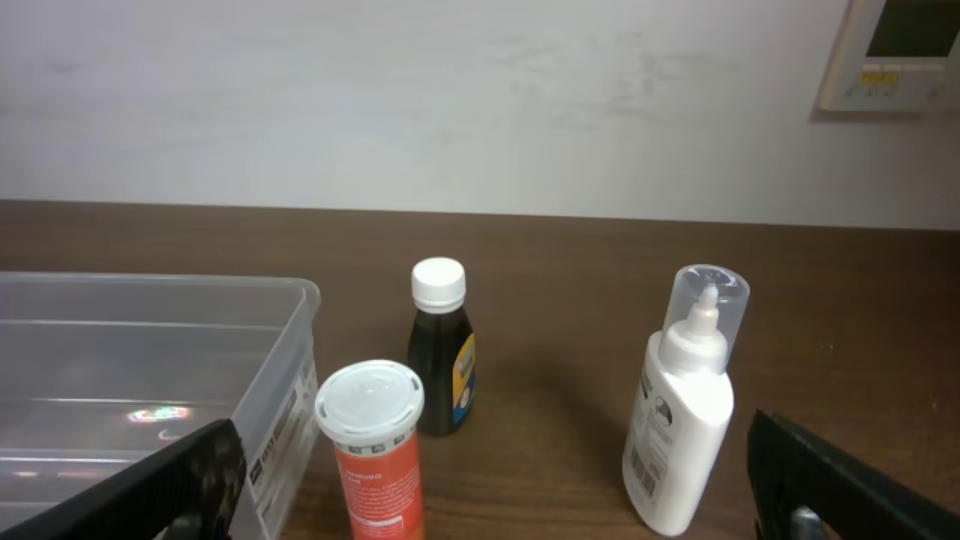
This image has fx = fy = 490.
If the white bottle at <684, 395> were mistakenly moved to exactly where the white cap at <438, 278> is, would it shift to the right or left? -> Left.
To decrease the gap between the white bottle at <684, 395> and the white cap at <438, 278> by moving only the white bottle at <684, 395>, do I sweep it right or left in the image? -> Left.
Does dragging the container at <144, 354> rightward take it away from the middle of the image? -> No.
